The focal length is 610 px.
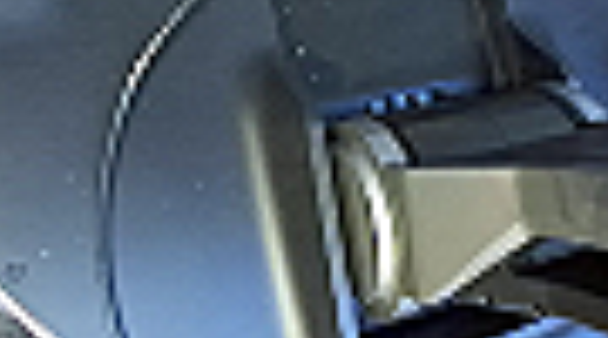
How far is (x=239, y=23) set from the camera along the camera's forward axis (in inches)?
16.00

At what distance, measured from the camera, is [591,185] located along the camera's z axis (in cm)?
21.8

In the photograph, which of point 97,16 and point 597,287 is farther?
point 97,16

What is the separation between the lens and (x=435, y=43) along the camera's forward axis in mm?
481

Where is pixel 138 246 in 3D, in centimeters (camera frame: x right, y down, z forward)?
(-9.8, 4.7, 37.5)

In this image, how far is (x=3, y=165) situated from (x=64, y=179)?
0.105 ft

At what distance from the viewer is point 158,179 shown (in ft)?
1.25

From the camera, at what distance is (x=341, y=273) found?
0.38m

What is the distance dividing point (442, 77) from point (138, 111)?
0.24 meters

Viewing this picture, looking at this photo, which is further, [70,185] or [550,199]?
[70,185]

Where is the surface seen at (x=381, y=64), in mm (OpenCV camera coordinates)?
(61, -81, 464)

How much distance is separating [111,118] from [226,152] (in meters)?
0.07

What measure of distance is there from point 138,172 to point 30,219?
0.06m

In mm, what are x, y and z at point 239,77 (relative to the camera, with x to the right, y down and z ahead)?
(-41, -60, 403)

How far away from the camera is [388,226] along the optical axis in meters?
0.33

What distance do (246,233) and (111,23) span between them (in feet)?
0.50

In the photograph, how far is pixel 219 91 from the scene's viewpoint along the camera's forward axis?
0.40m

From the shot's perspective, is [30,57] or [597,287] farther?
[30,57]

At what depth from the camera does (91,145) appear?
373 mm

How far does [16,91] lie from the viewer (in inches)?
14.32

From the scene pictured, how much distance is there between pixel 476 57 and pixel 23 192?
0.34 metres
